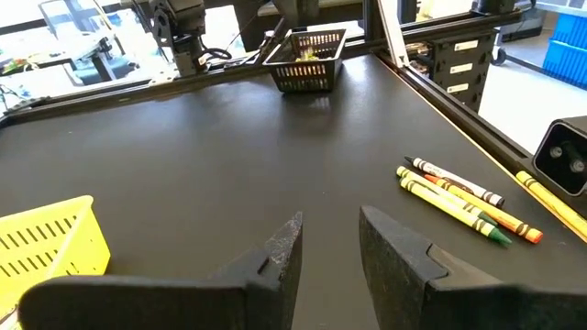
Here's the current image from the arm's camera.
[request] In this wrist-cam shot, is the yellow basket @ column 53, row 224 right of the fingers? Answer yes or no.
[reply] No.
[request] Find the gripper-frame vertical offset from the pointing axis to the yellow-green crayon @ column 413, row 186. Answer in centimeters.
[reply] It's 4.6 centimeters down.
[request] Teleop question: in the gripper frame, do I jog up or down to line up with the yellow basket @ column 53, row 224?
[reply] Go down.
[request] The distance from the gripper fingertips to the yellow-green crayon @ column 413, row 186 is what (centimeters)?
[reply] Approximately 16.9 centimeters.
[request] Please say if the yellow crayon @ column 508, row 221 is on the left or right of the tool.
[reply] Confirmed: right.
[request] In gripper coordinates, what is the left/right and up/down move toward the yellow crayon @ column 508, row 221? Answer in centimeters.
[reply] Go 13.9 centimeters right and 5.1 centimeters down.
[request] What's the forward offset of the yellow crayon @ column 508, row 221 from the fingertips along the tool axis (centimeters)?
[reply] About 8.5 centimeters along the axis.
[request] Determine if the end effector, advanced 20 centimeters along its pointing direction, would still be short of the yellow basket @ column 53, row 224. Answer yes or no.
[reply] No.
